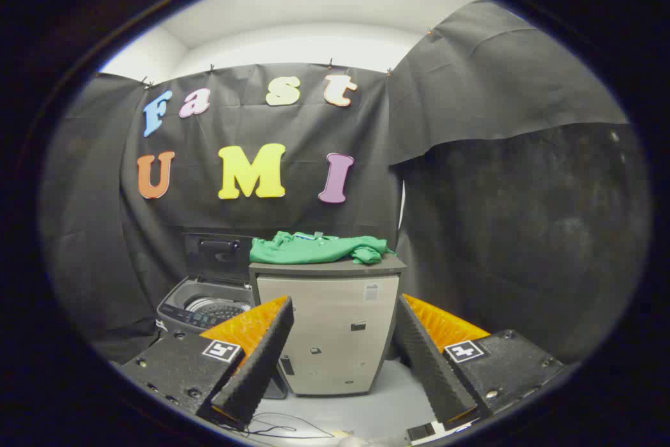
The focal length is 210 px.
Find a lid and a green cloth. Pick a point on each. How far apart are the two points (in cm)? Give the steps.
Lid: at (215, 250), depth ≈ 69.1 cm
Green cloth: at (298, 248), depth ≈ 54.5 cm
Gap across the image ≈ 39.6 cm
Depth gap = 69.1 - 54.5 = 14.6 cm
Straight-line distance = √(gap across the image² + depth gap²) = √(39.6² + 14.6²) = 42.2 cm
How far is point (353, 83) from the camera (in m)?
1.001
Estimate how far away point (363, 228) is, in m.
1.144
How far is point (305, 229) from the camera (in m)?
1.098
